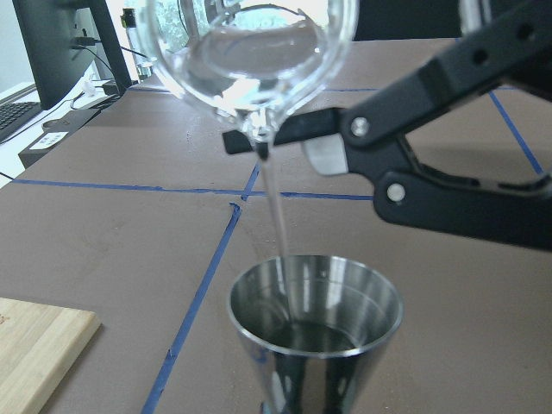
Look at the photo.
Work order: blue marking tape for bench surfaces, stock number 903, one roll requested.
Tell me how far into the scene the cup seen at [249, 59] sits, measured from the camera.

158mm.

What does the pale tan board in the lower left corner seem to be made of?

Wood

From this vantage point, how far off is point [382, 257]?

441mm.

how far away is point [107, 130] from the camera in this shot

786mm.

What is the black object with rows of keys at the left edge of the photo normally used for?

Typing on a computer

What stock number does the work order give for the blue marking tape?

The stock number given is 903.

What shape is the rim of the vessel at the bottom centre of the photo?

The rim is round.

